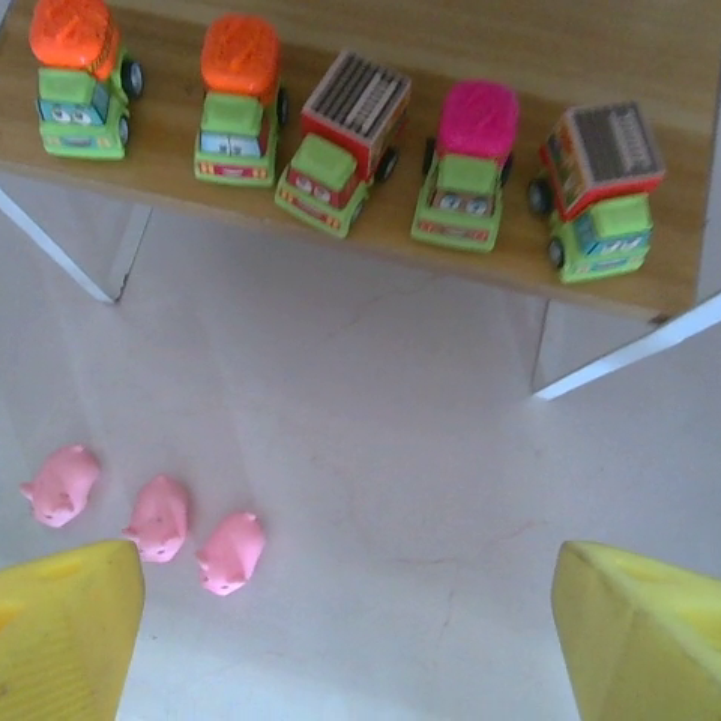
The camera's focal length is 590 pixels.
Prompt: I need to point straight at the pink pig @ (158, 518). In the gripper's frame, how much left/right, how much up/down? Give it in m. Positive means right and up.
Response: -0.105, -0.154

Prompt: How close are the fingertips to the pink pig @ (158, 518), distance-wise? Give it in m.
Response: 0.261

